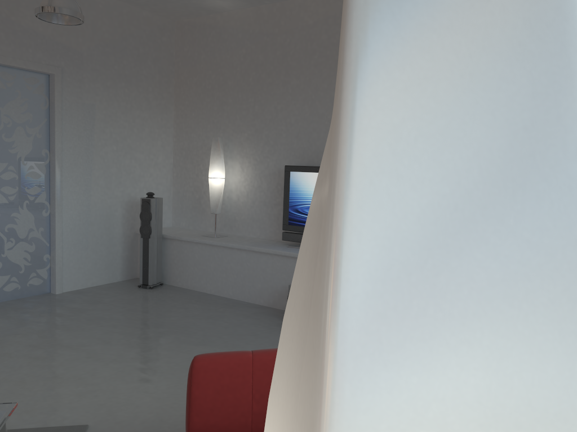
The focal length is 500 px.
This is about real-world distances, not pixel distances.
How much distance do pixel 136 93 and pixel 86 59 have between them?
0.77 metres

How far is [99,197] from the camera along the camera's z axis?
6.10m

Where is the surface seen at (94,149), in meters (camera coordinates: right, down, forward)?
(-2.33, -0.79, 5.99)

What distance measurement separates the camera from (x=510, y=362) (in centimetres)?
29

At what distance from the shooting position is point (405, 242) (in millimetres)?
285

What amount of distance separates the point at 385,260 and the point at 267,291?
5.31 metres

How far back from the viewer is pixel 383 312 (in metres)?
0.28

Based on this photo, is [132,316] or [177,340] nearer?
[177,340]

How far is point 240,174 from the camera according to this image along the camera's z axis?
6.41 m

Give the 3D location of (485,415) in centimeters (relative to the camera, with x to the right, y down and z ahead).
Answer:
(11, 11, 28)

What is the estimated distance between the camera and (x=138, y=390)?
3.36 metres

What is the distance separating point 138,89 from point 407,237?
6.70 metres

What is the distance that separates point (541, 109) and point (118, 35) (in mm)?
6626

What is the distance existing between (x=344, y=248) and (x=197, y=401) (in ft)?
6.64

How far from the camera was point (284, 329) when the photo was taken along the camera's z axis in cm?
44

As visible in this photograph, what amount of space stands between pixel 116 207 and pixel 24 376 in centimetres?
309

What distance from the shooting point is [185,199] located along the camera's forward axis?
697 centimetres

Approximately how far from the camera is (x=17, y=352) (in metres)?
3.93

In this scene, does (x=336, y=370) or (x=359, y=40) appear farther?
(x=359, y=40)

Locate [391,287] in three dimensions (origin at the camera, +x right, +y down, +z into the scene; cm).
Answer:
(6, 4, 28)

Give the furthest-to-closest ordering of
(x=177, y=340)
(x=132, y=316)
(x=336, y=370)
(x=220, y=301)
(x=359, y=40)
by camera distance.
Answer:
(x=220, y=301) → (x=132, y=316) → (x=177, y=340) → (x=359, y=40) → (x=336, y=370)

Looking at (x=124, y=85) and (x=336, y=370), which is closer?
(x=336, y=370)

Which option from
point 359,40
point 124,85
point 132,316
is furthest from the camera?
point 124,85
